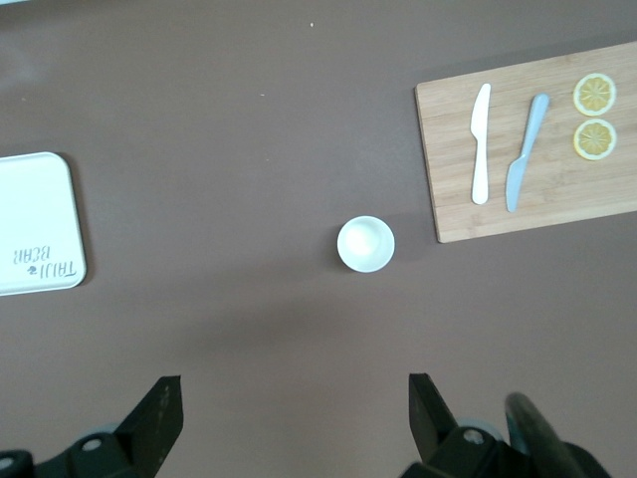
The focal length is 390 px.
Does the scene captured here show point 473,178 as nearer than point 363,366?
Yes

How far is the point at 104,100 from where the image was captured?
60.1 centimetres

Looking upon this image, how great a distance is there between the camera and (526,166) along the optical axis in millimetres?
563

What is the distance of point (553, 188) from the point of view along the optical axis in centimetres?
56.4

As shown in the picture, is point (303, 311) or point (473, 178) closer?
point (473, 178)

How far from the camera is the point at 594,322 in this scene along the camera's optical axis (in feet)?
1.94

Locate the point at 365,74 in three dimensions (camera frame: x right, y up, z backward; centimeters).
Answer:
(6.8, 25.0, -57.7)

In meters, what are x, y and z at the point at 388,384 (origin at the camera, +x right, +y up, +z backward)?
(0.109, -0.232, -0.618)

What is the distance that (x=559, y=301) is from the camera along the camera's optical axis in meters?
0.59

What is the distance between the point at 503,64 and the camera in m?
0.57

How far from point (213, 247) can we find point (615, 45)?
66.9cm

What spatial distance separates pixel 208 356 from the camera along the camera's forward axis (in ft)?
2.06

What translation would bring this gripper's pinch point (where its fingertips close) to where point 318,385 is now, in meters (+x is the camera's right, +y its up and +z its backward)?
(0.008, -0.176, -0.460)

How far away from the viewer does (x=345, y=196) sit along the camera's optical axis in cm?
59.6

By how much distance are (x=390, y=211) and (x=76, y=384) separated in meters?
0.60

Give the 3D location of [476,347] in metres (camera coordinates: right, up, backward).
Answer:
(0.245, -0.168, -0.605)

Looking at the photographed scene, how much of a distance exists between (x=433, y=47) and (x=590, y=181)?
305 millimetres

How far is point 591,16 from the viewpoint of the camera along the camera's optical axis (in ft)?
1.81

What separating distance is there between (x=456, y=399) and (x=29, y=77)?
85.0cm

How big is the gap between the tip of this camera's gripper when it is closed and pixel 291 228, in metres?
0.45

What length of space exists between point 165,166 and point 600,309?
71.3 cm

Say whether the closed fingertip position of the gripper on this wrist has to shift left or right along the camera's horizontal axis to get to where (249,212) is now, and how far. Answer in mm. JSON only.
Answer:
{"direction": "left", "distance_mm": 101}

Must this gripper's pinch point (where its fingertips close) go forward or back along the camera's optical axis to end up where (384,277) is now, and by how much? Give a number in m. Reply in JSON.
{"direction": "forward", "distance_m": 0.440}

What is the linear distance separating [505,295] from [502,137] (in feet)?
0.78

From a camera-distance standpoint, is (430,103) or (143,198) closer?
(430,103)
